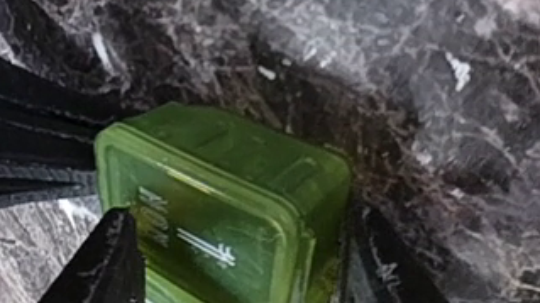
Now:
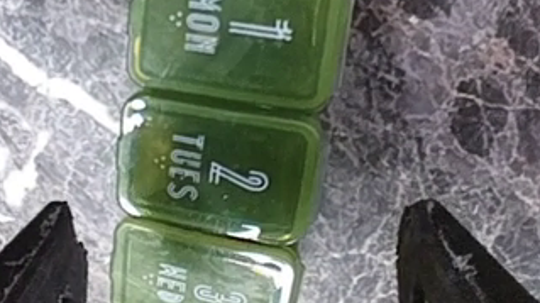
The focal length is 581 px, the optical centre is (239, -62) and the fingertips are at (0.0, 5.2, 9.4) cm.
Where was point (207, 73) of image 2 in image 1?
[163, 259]
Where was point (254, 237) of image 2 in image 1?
out of view
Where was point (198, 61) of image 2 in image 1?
[155, 248]
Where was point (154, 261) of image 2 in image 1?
out of view
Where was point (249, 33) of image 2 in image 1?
[195, 244]
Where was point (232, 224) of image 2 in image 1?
out of view
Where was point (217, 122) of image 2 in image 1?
out of view
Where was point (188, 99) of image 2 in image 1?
[151, 271]
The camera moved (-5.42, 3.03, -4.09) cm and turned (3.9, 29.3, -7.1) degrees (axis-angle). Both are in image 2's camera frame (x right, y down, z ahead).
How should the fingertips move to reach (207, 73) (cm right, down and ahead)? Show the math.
Same point in image 1: (163, 259)
Lens distortion: noticeable, but triangulation still works here
With the camera's turn undone = (163, 259) rotated by (-3.9, -29.3, 7.1) degrees = (-270, 372)
Parallax in x = -270 − 207 = -477 px
Pixels from centre = -270 − 239 = -509 px
Depth = (focal length × move right − pixels from centre × move ahead) / parallax = (581 × (-5.42) − (-509) × (-4.09)) / (-477) = (-3149.02 − 2081.81) / (-477) = -5230.83 / (-477) = 11.0 cm
Right of the camera = (x − centre x) × depth / focal length = (207 − 239) × 11.0 / 581 = -0.6 cm
Down from the camera = (y − centre y) × depth / focal length = (73 − (-62)) × 11.0 / 581 = 2.6 cm
From the fingertips = (right, down, depth) − fingertips = (-0.6, 2.6, 11.0) − (0.0, 5.2, 9.4) = (-0.6, -2.6, 1.6) cm
If I closed now, would that point be between the fingertips? no
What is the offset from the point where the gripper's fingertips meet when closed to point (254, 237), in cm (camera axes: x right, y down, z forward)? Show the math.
Same point in image 1: out of view, so can't triangulate
Depth ≈ 10.6 cm
Right of the camera ≈ 0.3 cm
Down from the camera ≈ 6.0 cm
From the fingertips = (right, down, depth) − fingertips = (0.3, 6.0, 10.6) − (0.0, 5.2, 9.4) = (0.3, 0.8, 1.2) cm
If I closed now, would that point be between the fingertips? maybe
